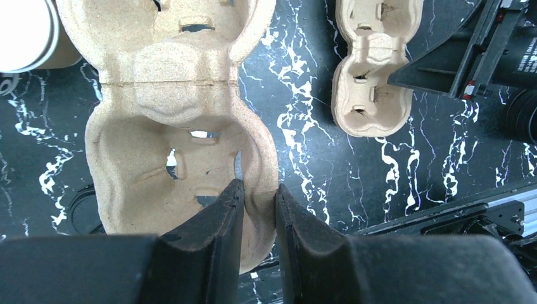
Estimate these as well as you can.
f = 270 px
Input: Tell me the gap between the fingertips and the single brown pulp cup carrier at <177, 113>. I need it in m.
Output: approx 0.057 metres
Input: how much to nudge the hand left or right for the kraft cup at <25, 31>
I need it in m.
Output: Best guess: 0.196 metres to the left.
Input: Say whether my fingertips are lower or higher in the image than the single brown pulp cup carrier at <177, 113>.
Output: In the image, the fingertips appear lower than the single brown pulp cup carrier at <177, 113>.
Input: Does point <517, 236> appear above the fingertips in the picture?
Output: No.
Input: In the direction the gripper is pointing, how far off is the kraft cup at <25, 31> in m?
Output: Close to 0.141 metres.
